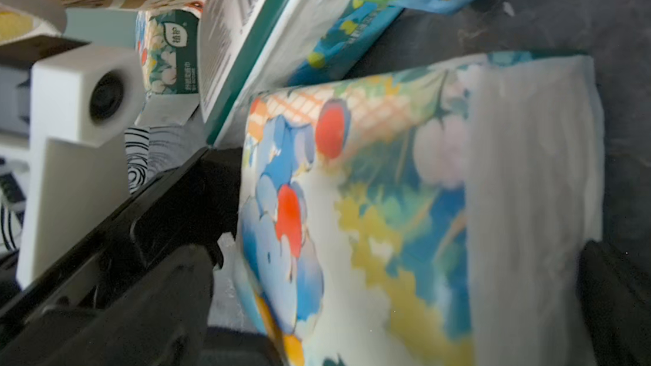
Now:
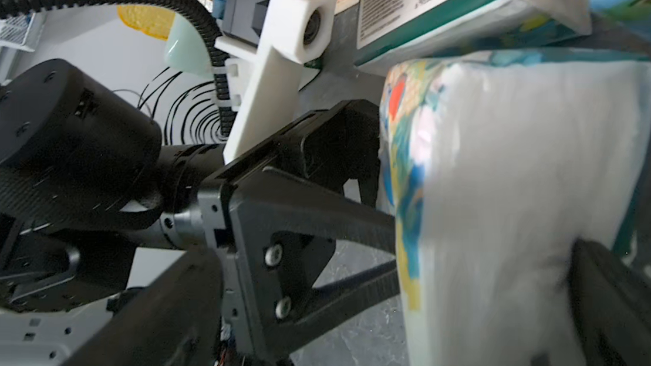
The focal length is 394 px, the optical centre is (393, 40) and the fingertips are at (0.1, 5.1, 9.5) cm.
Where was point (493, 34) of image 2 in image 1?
[331, 25]
